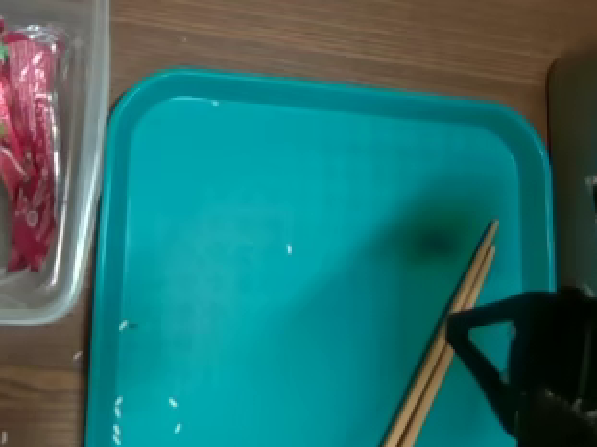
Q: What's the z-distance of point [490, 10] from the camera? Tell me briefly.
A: The photo places point [490, 10] at a depth of 46.9 cm.
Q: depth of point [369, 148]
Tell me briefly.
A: The camera depth at point [369, 148] is 41.9 cm.
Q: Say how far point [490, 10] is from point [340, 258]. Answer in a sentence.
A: Point [340, 258] lies at a distance from point [490, 10] of about 22.1 cm.
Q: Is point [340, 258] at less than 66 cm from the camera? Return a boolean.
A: True
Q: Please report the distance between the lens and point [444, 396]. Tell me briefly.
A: The camera depth at point [444, 396] is 41.9 cm.
